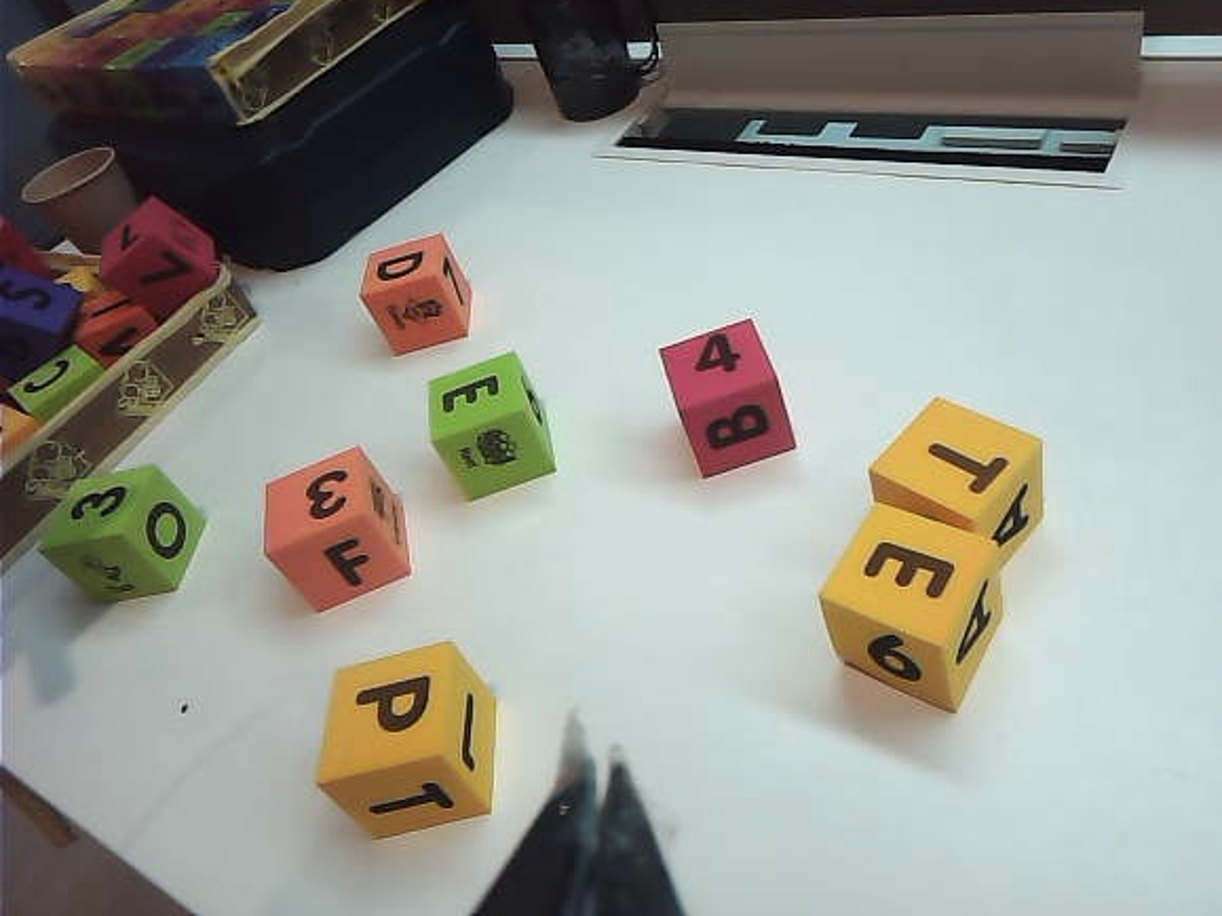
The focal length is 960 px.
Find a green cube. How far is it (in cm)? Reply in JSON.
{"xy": [123, 530], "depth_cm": 49.9}
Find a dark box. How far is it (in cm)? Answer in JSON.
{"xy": [319, 157], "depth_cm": 73.0}
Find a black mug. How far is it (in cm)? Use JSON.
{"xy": [587, 43], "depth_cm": 78.6}
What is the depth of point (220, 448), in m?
0.614
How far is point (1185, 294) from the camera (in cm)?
49.6
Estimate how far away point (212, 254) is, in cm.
68.0
